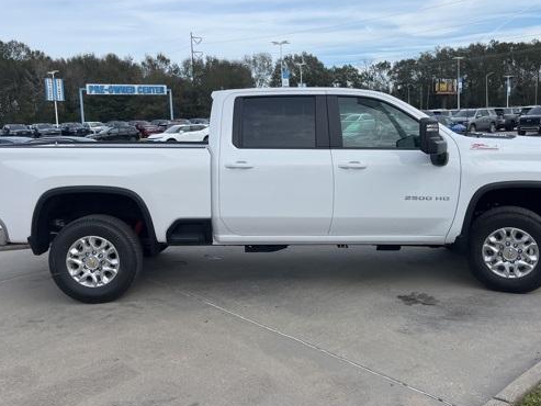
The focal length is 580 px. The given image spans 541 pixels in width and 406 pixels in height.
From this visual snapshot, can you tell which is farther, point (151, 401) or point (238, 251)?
point (238, 251)

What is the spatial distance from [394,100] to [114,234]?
2.82 meters

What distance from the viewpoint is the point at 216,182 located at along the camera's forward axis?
5.25 meters

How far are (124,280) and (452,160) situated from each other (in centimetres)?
316

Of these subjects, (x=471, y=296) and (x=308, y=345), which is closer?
(x=308, y=345)

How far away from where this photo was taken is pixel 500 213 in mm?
5257

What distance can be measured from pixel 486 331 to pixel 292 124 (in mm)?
2418

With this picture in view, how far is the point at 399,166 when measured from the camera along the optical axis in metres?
5.19

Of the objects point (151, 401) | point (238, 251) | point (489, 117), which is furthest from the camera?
point (489, 117)

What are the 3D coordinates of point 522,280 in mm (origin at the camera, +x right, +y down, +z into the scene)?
(2313, 709, 5293)

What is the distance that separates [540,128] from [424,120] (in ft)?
106

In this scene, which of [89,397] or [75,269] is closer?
[89,397]

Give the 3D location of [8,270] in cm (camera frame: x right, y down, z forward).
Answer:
(-302, 77, 689)

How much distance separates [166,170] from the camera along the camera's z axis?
525cm

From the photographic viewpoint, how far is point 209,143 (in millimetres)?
5410

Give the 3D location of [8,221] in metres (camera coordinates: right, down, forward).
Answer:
(-2.37, 0.16, 5.39)

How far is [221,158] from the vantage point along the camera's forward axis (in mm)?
5246

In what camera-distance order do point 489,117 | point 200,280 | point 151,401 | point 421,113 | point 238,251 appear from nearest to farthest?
1. point 151,401
2. point 421,113
3. point 200,280
4. point 238,251
5. point 489,117

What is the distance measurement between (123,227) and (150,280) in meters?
1.01

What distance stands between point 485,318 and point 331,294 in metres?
1.42

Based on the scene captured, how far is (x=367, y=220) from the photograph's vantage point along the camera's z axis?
5278 millimetres

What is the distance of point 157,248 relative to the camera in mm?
6289

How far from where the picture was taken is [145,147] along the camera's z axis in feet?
17.5
